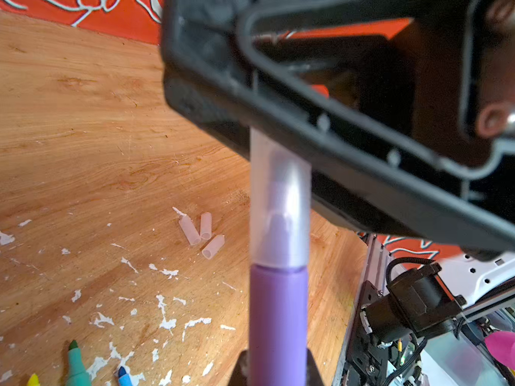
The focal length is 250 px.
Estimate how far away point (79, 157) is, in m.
0.315
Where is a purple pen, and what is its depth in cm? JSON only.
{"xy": [287, 293], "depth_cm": 6.1}
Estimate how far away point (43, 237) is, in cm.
24.0
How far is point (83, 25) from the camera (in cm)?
51.2
